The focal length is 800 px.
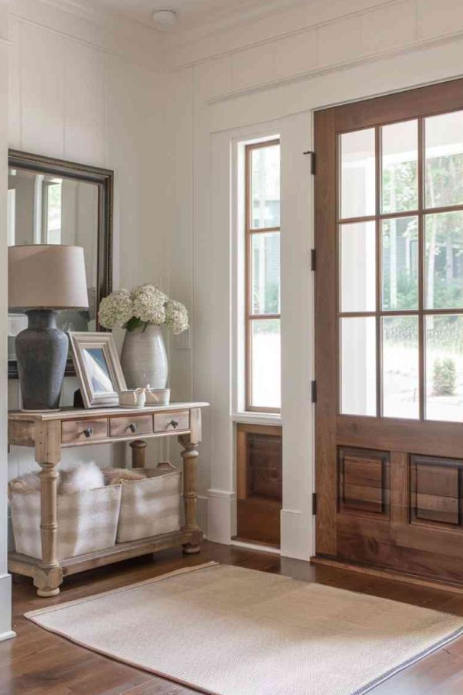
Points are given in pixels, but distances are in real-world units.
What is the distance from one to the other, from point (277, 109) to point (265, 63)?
0.86 feet

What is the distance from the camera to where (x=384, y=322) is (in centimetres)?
379

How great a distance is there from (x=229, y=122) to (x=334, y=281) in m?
1.11

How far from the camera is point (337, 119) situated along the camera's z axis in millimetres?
3915

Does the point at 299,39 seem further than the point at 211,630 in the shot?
Yes

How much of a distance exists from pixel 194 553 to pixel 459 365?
5.44 feet

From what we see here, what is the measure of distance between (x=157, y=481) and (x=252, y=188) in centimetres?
164

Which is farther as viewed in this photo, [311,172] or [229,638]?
[311,172]

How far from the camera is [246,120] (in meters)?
4.26

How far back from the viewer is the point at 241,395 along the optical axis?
438 cm

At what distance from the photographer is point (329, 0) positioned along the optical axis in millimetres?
3894

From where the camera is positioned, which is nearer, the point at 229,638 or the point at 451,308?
the point at 229,638

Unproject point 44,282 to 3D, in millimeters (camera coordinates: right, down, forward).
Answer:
(-807, -278, 3434)

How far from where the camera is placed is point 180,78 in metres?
4.56

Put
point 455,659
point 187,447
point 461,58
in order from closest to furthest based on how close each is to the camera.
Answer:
1. point 455,659
2. point 461,58
3. point 187,447

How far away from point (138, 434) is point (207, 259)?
1.14 meters

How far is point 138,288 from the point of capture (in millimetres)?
4130

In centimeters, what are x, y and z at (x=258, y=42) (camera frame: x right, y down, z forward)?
(14, -160, 419)

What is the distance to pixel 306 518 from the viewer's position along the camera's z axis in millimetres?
4019

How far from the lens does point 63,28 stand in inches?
161

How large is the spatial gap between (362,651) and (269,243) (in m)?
2.18

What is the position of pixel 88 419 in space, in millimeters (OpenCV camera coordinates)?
(-640, 320, 3582)

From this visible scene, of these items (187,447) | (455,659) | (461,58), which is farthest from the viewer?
(187,447)
